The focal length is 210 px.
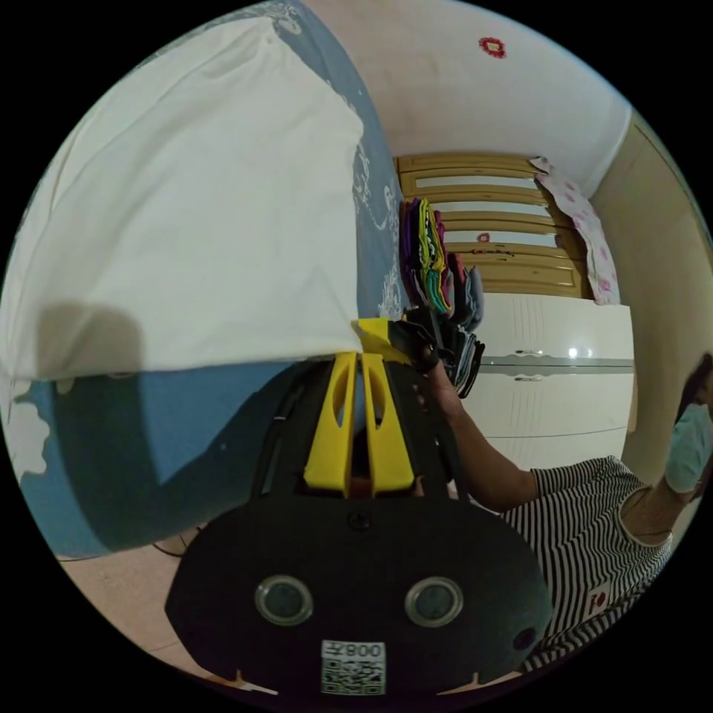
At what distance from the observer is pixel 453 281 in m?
1.659

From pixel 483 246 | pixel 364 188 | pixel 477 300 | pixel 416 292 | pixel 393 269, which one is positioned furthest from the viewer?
pixel 483 246

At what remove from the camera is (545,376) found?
1743 mm

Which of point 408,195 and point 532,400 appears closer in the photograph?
point 532,400

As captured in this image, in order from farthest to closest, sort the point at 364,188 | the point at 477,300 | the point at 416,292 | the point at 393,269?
the point at 477,300 > the point at 416,292 > the point at 393,269 > the point at 364,188

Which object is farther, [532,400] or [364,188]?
[532,400]

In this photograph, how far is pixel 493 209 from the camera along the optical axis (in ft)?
6.663

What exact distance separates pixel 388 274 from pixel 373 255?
194mm

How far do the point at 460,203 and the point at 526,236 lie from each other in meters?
1.007

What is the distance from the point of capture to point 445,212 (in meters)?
2.285

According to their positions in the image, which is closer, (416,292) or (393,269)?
(393,269)

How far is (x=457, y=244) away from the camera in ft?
7.326

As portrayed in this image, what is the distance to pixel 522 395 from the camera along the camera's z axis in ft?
6.046

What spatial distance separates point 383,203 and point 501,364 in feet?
6.564

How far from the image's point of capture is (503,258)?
6.619 ft

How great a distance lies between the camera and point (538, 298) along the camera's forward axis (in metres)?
1.780

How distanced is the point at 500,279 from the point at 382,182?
2040mm

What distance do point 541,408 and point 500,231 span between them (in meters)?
2.240

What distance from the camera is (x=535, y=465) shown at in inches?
67.03

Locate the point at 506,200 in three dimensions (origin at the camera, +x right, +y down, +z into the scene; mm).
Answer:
(2050, -2275, 1928)

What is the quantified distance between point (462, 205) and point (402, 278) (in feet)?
7.764

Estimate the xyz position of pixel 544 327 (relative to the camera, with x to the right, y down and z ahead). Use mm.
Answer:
(2046, -388, 1752)

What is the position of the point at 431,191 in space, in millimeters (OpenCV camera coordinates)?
(1047, -2514, 2334)
